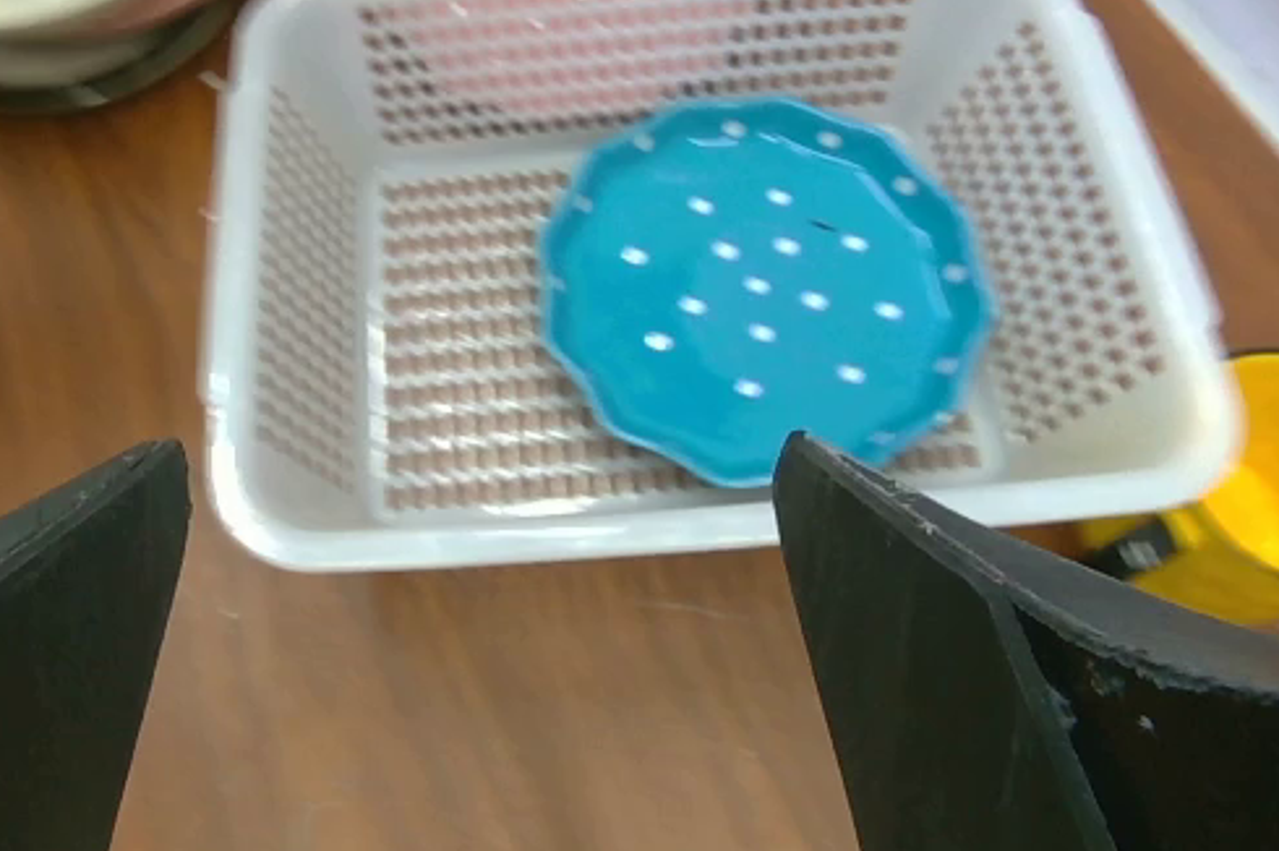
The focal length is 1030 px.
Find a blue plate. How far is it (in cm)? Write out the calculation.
Location: (760, 275)
Edges: (545, 301), (983, 282)
Apparent size = √((983 - 545)² + (301 - 282)²) = 438 px
Real size ≈ 19.0 cm
Distance = focal length × real size / apparent size = 1030 × 19.0 / 438 = 44.7 cm
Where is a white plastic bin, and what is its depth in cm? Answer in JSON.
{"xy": [411, 105], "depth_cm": 49.6}
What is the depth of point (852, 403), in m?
0.438
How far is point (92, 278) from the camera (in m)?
0.513
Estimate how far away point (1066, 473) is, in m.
0.382
